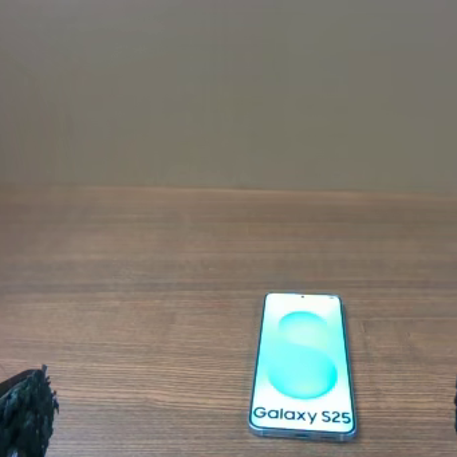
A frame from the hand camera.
Which way, and how far, should the hand shift sideways to be centered on the phone at (303, 401)? Answer in inches. Tell me briefly. -> Around 1.1 inches to the right.
The phone at (303, 401) — how far ahead of the fingertips along the approach axis? Answer in inches. Tell me briefly. -> 5.8 inches more.
camera image wise should i go up or down to be aiming at the phone at (303, 401)
Tell me briefly. -> In the picture, down.
